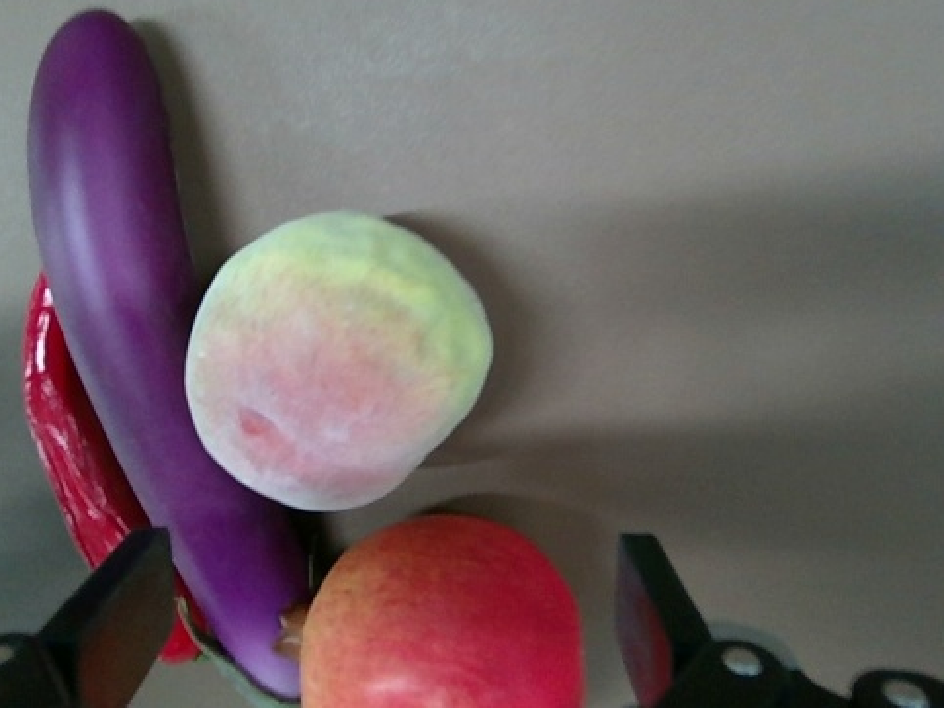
1. sideways and vertical correction to aim the gripper at the red fruit seen at (442, 634)? Reply in plain English.
In the plane normal to the approach direction, the tool must move to align with the red fruit seen at (442, 634) by 0.4 in right and 1.0 in down.
2. Verify: TCP axis passes within 1 in of the peach seen at (339, 354).
Nope
3. How far are the gripper fingertips from the eggplant seen at (104, 198)? Reply in plain English.
Distance from the claw tips to the eggplant seen at (104, 198) is estimated at 4.7 in.
4. what's the forward distance to the peach seen at (339, 354) from the fingertips along the tool axis
Reply in plain English.
Depth-wise, along the approach, the peach seen at (339, 354) lies in front of the fingers by 0.3 in.
